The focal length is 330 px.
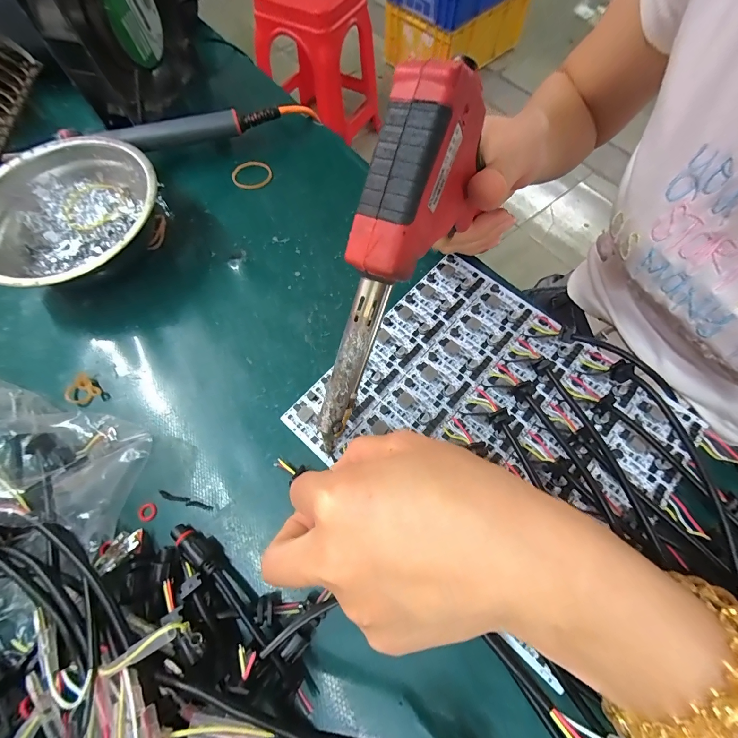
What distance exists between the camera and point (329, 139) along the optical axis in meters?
0.309

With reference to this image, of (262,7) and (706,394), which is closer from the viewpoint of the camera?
(706,394)

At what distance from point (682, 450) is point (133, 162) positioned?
0.426 m

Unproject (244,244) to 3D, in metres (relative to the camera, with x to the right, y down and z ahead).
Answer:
(-0.099, -0.099, 0.264)

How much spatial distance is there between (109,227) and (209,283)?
9.5cm

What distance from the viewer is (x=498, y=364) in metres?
0.224

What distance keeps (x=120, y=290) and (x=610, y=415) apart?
34.7cm

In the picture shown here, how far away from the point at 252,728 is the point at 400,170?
22.7 centimetres

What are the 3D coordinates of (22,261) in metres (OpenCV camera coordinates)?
(-0.253, -0.078, 0.242)

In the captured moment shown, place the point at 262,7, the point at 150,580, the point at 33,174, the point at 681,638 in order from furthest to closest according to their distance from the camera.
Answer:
the point at 262,7 > the point at 33,174 > the point at 150,580 > the point at 681,638

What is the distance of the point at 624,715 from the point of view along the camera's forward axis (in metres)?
0.113

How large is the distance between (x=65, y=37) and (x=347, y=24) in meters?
1.269

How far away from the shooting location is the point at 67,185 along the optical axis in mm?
267

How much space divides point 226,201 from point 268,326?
5.25 inches

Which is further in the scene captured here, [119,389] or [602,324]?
[602,324]

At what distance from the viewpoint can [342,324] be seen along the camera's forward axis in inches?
9.41

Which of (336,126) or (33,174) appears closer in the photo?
(33,174)

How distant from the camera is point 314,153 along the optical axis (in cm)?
30.6

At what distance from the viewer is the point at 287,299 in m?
0.247

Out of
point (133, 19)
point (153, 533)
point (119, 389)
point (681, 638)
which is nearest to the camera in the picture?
point (681, 638)

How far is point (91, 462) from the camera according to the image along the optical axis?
0.611 feet

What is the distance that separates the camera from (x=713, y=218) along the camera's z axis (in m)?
0.201

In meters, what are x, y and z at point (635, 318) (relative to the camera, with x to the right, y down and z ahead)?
(0.249, -0.047, 0.310)
